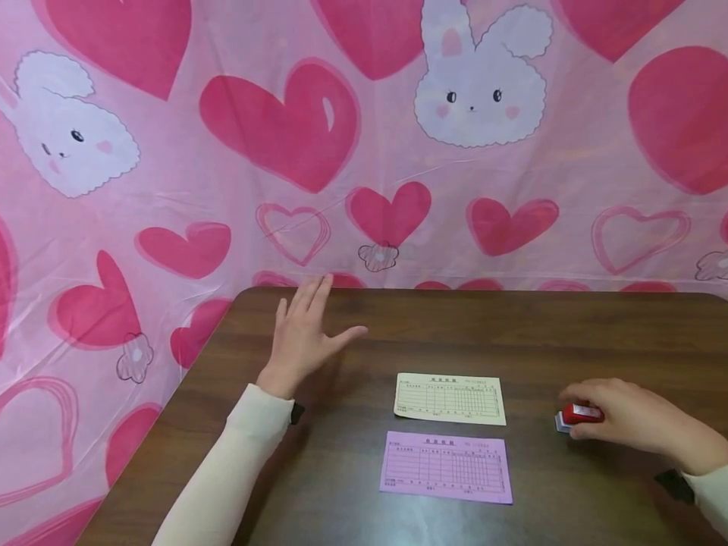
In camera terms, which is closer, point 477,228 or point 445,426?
point 445,426

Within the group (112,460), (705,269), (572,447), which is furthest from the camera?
(705,269)

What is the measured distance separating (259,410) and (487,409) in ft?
1.084

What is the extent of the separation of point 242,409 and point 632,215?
2.219ft

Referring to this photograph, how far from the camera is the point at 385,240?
0.677m

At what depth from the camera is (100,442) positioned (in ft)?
1.622

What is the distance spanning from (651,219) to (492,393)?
0.416 m

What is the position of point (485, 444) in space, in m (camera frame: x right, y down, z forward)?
(0.172, 0.269, 0.488)

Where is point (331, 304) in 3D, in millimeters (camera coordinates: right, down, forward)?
(-69, 75, 759)

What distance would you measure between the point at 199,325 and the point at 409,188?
541mm

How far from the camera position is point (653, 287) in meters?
0.659

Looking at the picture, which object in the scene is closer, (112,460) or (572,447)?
(572,447)

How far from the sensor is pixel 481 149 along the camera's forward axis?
0.522 m

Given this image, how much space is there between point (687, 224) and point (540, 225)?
231 mm

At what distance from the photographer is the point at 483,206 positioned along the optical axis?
1.922 ft

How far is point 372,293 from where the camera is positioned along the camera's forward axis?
77.2 cm

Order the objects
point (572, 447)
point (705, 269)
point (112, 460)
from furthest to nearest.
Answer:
point (705, 269) > point (112, 460) > point (572, 447)

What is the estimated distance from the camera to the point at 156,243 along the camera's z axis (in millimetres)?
627

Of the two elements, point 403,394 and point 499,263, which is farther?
point 499,263

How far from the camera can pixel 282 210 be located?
68.3 centimetres

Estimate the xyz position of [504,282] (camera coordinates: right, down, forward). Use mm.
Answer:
(291, 23, 710)

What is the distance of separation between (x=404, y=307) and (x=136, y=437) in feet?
1.638

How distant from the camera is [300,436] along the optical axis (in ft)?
1.751
